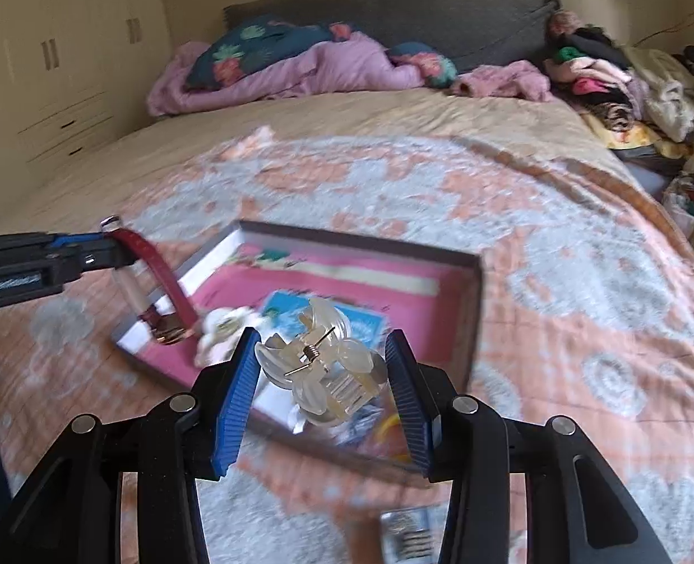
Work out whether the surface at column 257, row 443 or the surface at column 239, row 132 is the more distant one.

surface at column 239, row 132

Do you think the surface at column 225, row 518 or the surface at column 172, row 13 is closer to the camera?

surface at column 225, row 518

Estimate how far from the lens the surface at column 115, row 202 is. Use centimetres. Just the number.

62.7

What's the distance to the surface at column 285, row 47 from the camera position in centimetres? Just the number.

126.7

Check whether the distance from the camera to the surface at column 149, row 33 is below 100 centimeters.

No

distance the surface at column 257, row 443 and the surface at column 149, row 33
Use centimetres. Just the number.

306.4

